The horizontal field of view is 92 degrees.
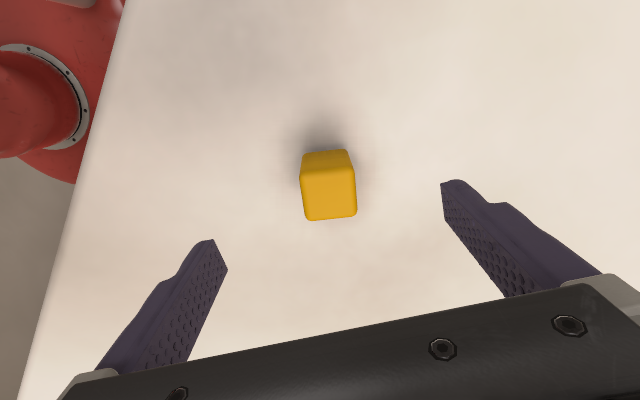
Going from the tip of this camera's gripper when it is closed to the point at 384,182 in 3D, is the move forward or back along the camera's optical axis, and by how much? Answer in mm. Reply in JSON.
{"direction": "forward", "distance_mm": 114}

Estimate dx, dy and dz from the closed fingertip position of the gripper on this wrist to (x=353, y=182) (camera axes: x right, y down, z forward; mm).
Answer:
(19, -26, 57)

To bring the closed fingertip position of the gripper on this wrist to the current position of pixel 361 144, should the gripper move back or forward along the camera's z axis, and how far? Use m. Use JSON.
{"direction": "forward", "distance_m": 0.101}

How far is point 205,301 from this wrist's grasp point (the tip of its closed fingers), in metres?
0.063

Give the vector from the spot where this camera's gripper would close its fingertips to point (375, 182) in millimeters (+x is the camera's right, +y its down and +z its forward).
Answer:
(44, -29, 114)

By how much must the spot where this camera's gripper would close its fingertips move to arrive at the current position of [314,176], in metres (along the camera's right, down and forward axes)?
(-0.007, -0.030, 0.054)

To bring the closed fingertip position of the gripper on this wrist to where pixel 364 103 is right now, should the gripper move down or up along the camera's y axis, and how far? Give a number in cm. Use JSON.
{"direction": "up", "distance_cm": 8.9}

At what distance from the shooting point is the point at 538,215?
0.280m

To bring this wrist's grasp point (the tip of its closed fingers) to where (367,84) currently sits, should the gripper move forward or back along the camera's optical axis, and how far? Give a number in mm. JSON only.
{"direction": "forward", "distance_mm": 82}

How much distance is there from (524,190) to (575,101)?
0.077 meters

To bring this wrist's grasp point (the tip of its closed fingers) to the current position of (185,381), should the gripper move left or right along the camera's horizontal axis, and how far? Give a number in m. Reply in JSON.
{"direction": "left", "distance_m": 0.031}

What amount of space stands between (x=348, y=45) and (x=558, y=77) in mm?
160

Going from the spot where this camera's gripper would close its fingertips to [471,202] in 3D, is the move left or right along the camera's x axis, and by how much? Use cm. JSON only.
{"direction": "right", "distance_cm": 5.4}

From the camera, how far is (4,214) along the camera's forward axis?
3.586 ft

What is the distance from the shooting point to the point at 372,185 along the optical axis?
267 millimetres

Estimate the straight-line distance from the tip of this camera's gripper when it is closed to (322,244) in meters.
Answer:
0.141

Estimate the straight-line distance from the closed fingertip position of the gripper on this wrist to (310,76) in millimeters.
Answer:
133

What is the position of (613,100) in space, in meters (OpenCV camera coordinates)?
(0.227, -0.077, 0.240)

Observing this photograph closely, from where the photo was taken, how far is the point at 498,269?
98 millimetres

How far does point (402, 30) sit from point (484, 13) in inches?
2.24
